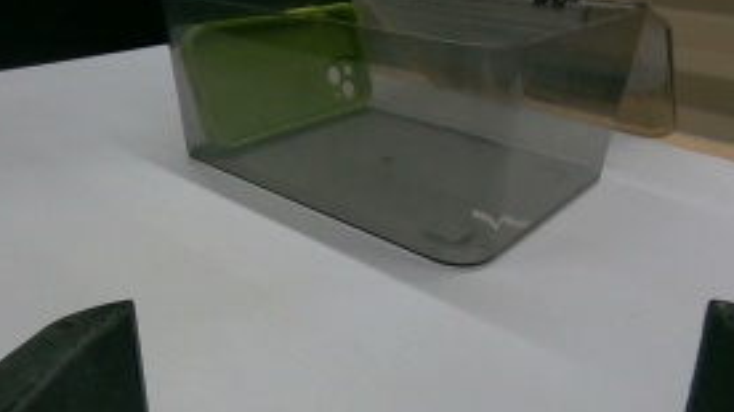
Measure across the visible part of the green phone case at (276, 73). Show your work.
Actual span ≈ 5.4 cm
Edge pixels: (266, 17), (288, 132)
Span in the image = √((288 − 266)² + (132 − 17)²) = 117 px
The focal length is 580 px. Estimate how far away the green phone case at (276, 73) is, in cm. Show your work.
Distance = focal length × actual span ÷ span in the image = 580 × 5.4 ÷ 117 = 26.8 cm
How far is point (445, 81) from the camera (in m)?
0.23
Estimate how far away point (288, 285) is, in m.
0.25
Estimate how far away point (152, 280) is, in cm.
25.4
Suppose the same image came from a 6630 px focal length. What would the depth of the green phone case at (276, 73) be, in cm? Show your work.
Distance = focal length × actual span ÷ span in the image = 6630 × 5.4 ÷ 117 = 306.0 cm
